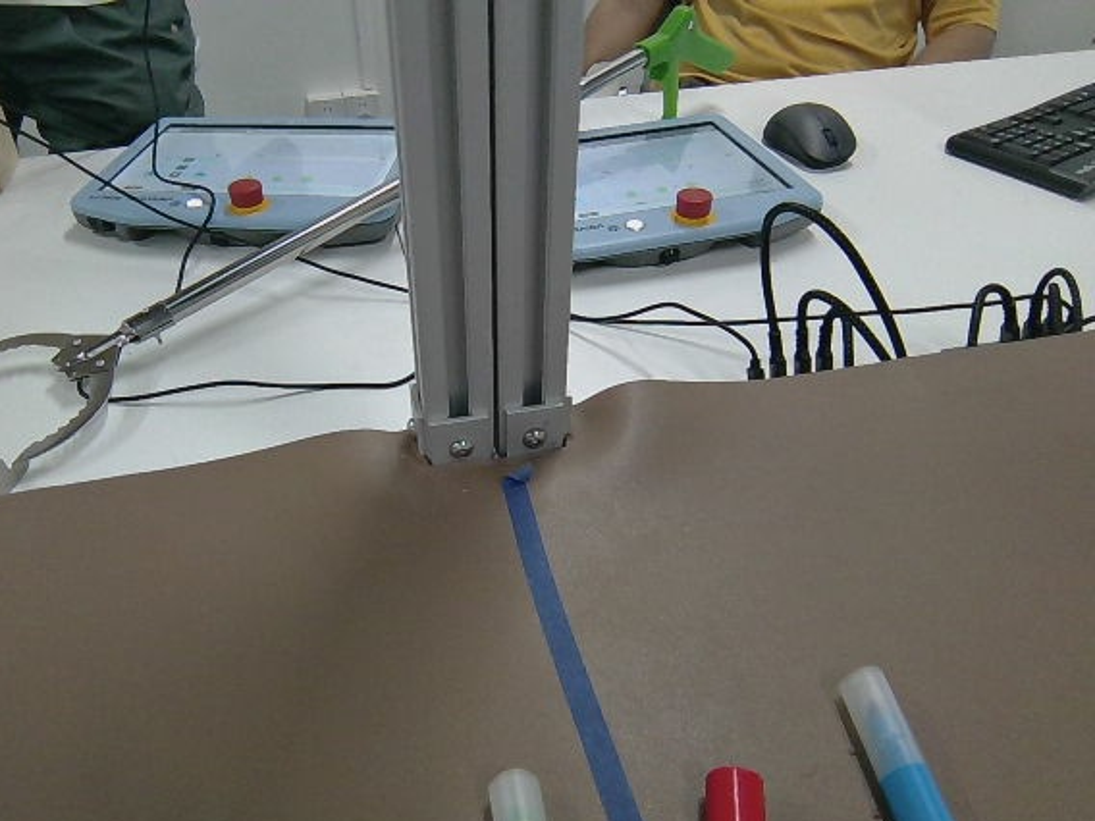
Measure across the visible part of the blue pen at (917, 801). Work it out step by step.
True size: about 1.5 cm
Edge pixels: (890, 814), (937, 792)
Apparent size = sqrt((937 - 890)^2 + (814 - 792)^2) = 52 px
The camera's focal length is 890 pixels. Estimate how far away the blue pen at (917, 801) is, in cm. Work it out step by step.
Depth = focal length * true size / apparent size = 890 * 1.5 / 52 = 25.7 cm
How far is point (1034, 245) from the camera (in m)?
0.747
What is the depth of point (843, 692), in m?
0.296
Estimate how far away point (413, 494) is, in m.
0.379
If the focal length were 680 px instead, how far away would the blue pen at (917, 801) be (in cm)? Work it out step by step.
Depth = focal length * true size / apparent size = 680 * 1.5 / 52 = 19.6 cm
